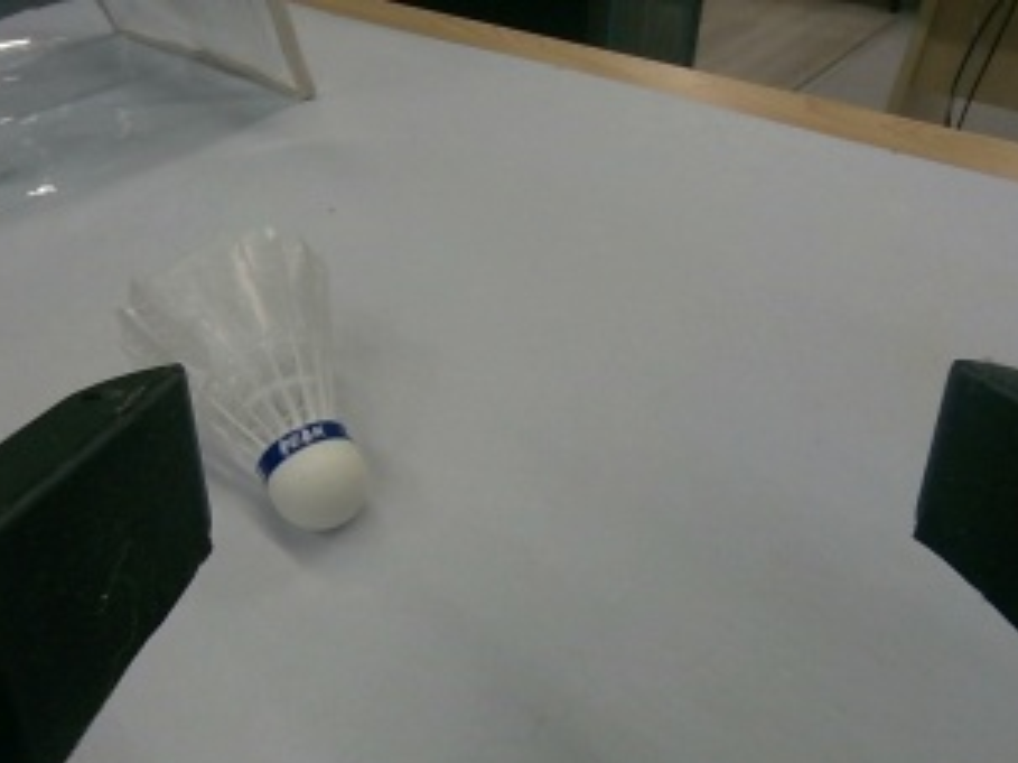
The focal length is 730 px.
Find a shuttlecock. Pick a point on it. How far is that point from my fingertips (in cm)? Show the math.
Where the fingertips would meet: at (567, 445), depth: about 11.2 cm
Shuttlecock: at (270, 381), depth: about 19.3 cm
Forward = object depth - fingertip depth = 19.3 - 11.2 = 8.1 cm
Right of the fingertips: about -7.2 cm
Down from the fingertips: about -1.2 cm
Distance = sqrt(forward^2 + right^2 + down^2) = sqrt(8.1^2 + (-7.2)^2 + (-1.2)^2) = 10.9 cm
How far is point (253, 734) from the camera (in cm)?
15.9
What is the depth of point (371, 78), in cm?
44.4
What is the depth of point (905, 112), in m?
1.387
